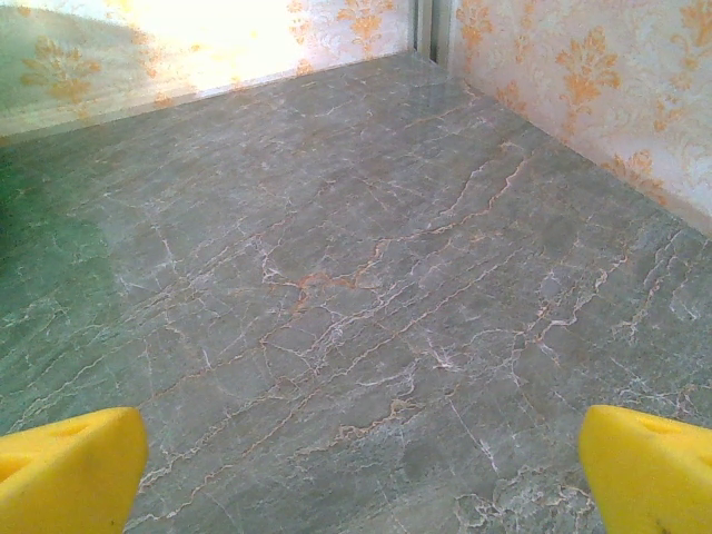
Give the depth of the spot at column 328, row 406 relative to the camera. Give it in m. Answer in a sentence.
It's roughly 0.176 m from the lens.
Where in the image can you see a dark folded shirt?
I don't see any dark folded shirt in this image.
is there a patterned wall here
Yes.
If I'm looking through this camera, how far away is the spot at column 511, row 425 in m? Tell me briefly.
Maybe 0.166 m.
